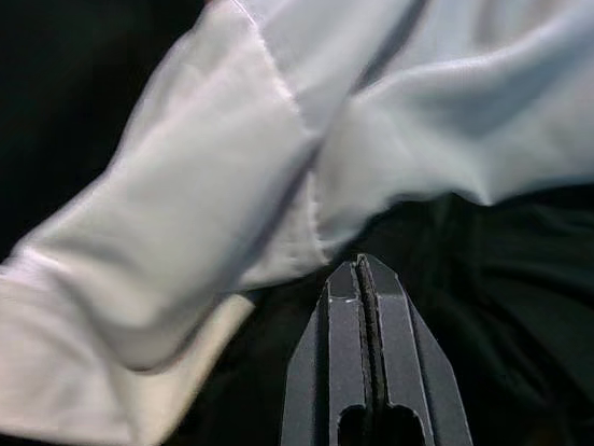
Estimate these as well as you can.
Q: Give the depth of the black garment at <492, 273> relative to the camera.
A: 12.2 centimeters
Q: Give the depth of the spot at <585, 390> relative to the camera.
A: 9.8 centimeters
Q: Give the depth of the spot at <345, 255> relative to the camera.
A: 11.5 centimeters
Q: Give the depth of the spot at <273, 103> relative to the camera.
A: 11.7 centimeters
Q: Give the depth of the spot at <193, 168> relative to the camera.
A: 11.7 centimeters
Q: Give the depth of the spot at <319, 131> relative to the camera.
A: 11.7 centimeters
